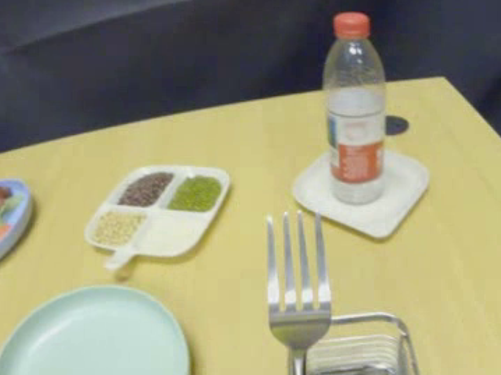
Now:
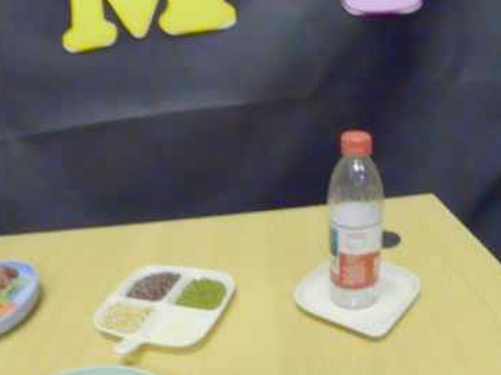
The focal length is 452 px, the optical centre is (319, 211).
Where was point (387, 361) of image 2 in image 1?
[391, 265]
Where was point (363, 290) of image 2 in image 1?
[367, 184]
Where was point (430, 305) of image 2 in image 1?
[439, 200]
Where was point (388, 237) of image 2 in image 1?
[394, 124]
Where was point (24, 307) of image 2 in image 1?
[17, 228]
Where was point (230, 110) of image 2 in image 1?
[222, 0]
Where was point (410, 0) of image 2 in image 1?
out of view
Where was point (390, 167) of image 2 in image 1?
[395, 48]
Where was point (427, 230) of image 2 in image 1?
[437, 116]
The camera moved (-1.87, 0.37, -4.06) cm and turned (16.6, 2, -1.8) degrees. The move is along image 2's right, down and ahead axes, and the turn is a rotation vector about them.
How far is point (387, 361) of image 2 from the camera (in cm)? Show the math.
Match in image 1: (391, 265)
Lens distortion: too large to triangulate
Depth by eye: about 43.8 cm
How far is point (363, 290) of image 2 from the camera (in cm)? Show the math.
Match in image 1: (367, 184)
Lens distortion: too large to triangulate
Depth by eye: about 51.4 cm
